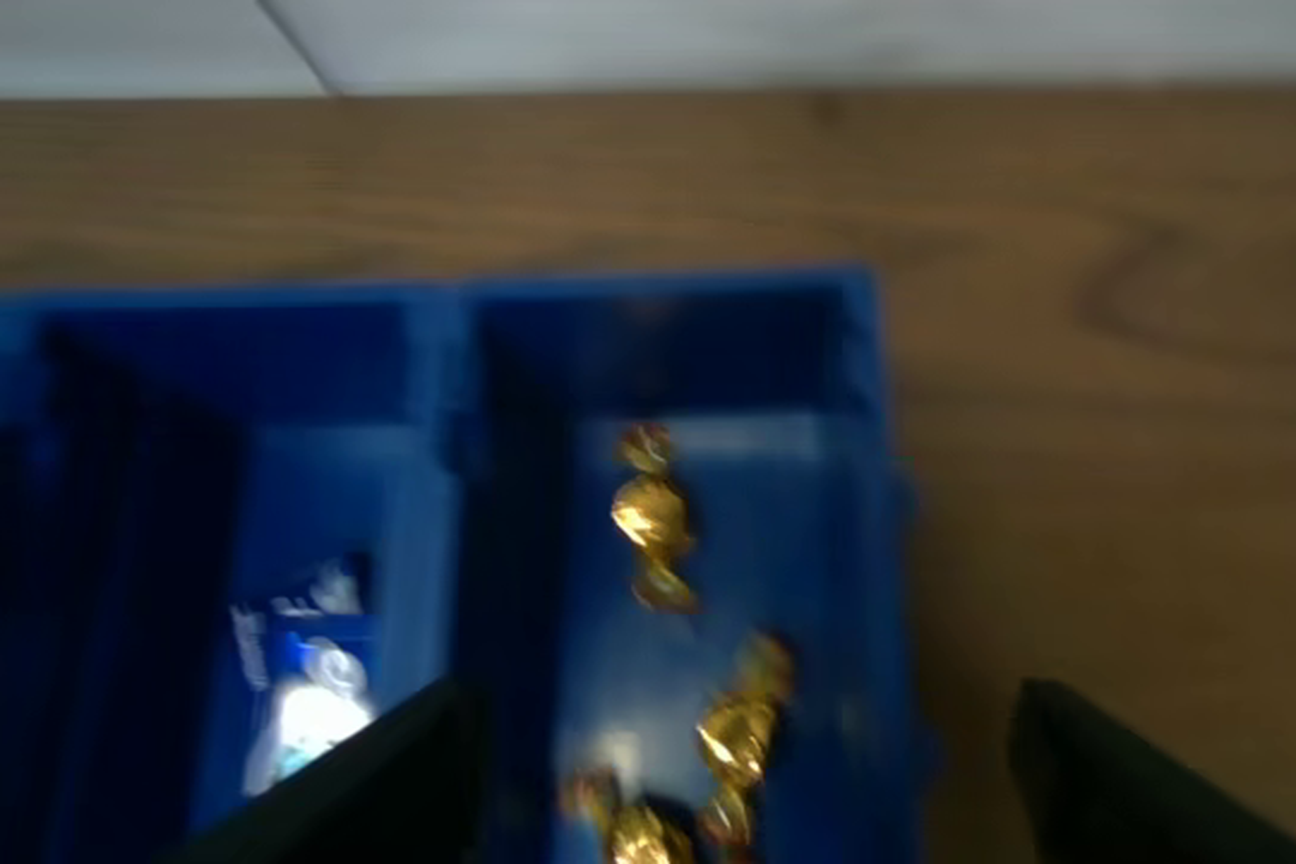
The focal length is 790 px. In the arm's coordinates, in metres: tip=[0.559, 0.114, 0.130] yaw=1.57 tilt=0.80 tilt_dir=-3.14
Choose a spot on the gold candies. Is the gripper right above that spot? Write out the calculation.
Gold candies: pixel (651, 522)
Going straight down, the gripper lands at: (766, 682)
Gap right in the image ≈ -0.035 m
Gap up in the image ≈ 0.045 m
Image right, in the arm's axes = (cos(yaw), sin(yaw)) = (cos(1.57), sin(1.57)) = (0.001, 1.000)
Image up, in the arm's axes = (-sin(yaw), cos(yaw)) = (-1.000, 0.001)
Move = gap right × image right + gap up × image up = -0.035 × (0.001, 1.000) + 0.045 × (-1.000, 0.001) = (-0.045, -0.035) m
Goal = tip + move = (0.559, 0.114) + (-0.045, -0.035) = (0.514, 0.079) m
Distance to move = √((-0.045)² + (-0.035)²) = 0.057 m
Lined up (within 0.02 m)? 0.057 ≥ 0.02, so no
